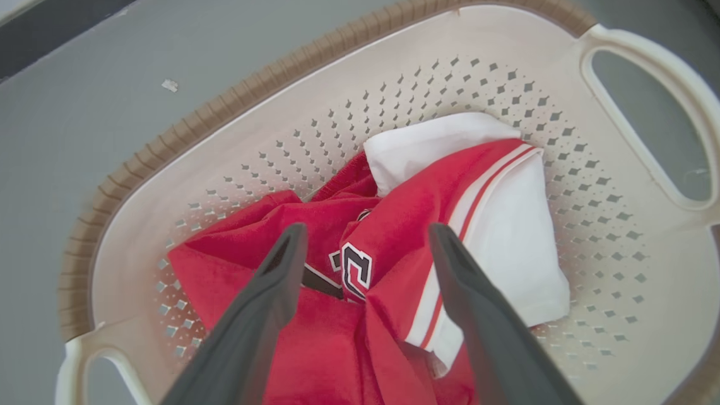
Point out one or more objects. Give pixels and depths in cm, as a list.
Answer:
- folded white sleeve [508, 223]: 18.9 cm
- clothing [344, 362]: 16.7 cm
- crest [353, 269]: 18.1 cm

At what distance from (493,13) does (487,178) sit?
0.291ft

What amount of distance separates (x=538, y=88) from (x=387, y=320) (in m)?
0.155

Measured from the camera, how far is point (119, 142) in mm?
306

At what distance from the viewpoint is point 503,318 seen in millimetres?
66

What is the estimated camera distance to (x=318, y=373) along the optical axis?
0.170 metres

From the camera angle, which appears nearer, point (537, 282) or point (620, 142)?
point (620, 142)

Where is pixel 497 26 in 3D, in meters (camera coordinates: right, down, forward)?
(0.071, -0.091, 0.152)

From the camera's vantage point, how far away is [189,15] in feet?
1.059

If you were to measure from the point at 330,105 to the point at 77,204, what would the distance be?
28.1cm

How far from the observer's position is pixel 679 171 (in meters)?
0.309

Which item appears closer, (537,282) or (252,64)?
(537,282)

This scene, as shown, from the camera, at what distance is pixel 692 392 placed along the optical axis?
0.121 m

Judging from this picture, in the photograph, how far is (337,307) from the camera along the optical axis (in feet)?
0.592

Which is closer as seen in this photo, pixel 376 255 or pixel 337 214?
pixel 376 255

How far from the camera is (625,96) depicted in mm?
320

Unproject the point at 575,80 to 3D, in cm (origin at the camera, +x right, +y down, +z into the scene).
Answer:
(11.0, -6.2, 14.9)

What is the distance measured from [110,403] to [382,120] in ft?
1.109
